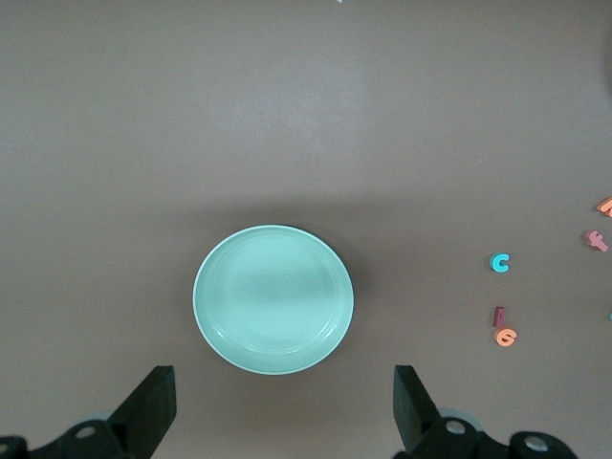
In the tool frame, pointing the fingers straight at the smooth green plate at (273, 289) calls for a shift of 1.4 in to the left and 1.4 in down.
